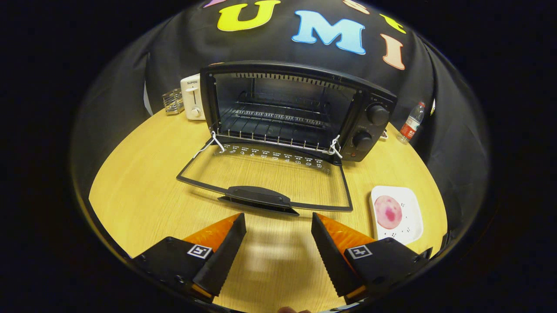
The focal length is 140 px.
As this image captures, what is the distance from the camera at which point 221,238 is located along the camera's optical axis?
8.4 centimetres

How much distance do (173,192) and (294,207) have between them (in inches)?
8.48

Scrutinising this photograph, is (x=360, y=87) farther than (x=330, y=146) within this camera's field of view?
No

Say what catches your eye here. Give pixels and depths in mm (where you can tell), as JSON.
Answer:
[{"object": "round pink slice", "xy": [387, 211], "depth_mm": 186}, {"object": "black toaster oven", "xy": [296, 109], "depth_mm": 395}, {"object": "wooden table", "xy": [143, 195]}, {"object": "small wire rack", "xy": [173, 101]}, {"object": "plastic bottle", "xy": [411, 122]}, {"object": "white toaster", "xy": [192, 96], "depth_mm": 300}]

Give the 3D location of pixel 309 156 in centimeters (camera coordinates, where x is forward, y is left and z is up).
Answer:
(29.9, -5.9, 0.5)

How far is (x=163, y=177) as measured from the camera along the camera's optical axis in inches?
8.25

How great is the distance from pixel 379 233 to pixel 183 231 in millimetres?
309

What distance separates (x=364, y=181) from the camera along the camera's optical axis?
0.254m

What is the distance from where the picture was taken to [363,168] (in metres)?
0.288

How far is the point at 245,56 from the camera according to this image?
0.447m

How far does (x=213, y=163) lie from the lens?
0.256 meters

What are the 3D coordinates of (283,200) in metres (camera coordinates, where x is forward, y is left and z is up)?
(0.161, -0.002, -0.057)

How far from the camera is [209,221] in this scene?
16.5 cm

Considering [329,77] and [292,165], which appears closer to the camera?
[329,77]

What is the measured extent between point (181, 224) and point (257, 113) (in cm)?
34.6

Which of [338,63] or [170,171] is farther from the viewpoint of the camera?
[338,63]

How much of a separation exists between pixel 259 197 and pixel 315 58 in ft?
2.158

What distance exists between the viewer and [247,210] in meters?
0.191
